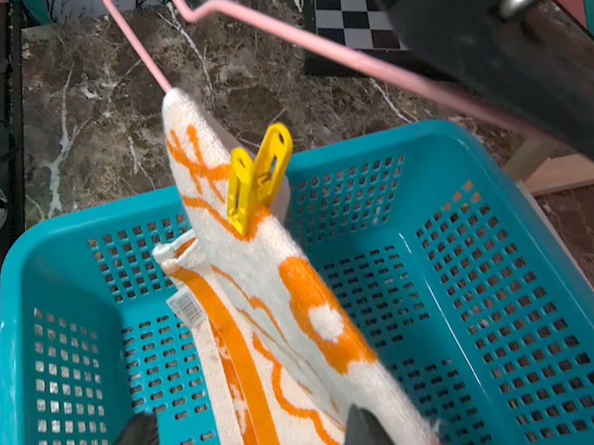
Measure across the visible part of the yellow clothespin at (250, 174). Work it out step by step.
True size ≈ 2.2 cm
Edges: (230, 168), (281, 185)
Apparent size = √((281 − 230)² + (185 − 168)²) = 54 px
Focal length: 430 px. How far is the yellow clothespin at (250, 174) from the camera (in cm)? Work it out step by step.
Distance from the camera = focal length × true size / apparent size = 430 × 2.2 / 54 = 17.5 cm
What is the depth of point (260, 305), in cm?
23.0
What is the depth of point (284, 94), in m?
0.489
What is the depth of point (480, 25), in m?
0.075
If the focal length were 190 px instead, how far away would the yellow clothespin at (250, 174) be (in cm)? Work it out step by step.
Distance from the camera = focal length × true size / apparent size = 190 × 2.2 / 54 = 7.7 cm
